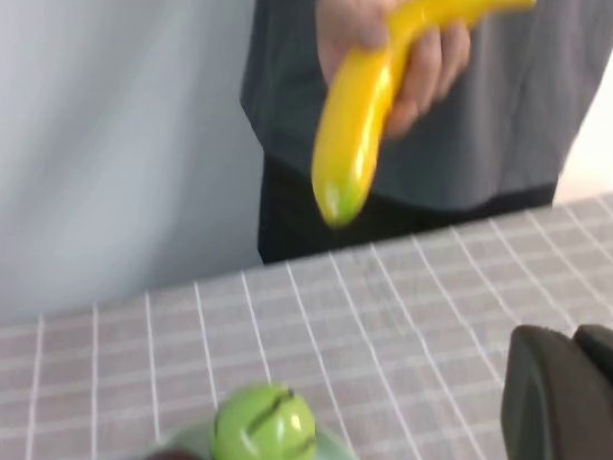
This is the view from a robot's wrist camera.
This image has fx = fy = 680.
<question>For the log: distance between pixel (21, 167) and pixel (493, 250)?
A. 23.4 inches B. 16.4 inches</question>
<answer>A</answer>
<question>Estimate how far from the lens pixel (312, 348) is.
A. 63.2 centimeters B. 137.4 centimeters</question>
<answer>A</answer>
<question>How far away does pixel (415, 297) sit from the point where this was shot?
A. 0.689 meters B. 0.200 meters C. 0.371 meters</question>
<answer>A</answer>
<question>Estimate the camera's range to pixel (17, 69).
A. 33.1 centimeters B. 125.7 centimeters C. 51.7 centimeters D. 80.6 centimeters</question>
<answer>D</answer>
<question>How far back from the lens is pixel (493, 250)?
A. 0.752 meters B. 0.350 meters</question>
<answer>A</answer>
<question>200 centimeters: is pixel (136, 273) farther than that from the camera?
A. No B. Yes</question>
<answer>A</answer>
